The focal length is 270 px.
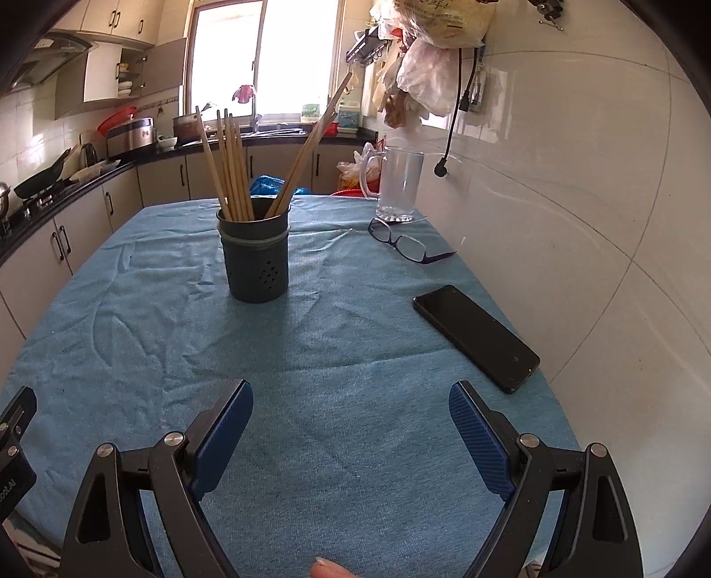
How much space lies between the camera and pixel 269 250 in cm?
26.7

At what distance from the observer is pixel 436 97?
0.541 metres

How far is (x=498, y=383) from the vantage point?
0.236 meters

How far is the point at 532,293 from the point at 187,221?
68.3cm

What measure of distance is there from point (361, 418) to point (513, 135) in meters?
0.572

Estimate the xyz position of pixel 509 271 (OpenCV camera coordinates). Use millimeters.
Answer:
(321, -72, 481)

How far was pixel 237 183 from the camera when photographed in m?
0.269

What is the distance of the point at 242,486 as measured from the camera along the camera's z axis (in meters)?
0.149

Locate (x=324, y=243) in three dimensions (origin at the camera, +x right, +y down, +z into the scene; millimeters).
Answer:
(-42, -102, 427)

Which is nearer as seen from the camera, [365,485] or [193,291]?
[365,485]

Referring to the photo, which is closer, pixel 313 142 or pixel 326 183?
pixel 313 142

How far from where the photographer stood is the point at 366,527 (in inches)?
5.36

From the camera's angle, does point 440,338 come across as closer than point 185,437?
No

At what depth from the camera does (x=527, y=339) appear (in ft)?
1.435

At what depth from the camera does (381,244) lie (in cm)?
44.7

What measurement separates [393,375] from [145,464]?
21.5 cm

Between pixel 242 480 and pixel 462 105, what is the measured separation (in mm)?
798
